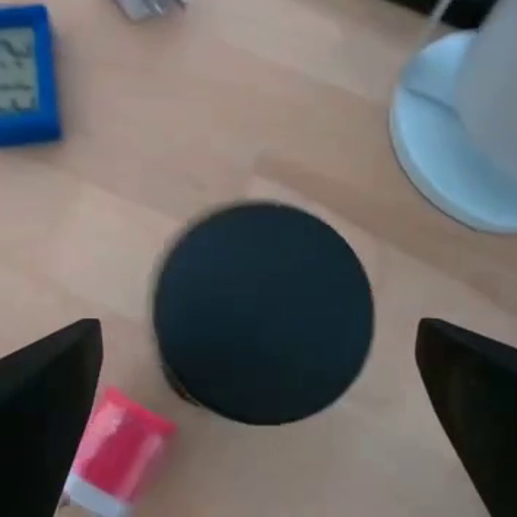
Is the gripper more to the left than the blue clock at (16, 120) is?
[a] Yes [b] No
[b]
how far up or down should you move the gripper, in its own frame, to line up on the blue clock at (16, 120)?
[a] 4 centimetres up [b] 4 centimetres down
[a]
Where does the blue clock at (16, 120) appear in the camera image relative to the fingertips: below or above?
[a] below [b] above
[b]
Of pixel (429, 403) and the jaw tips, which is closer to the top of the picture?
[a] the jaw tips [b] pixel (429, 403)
[a]
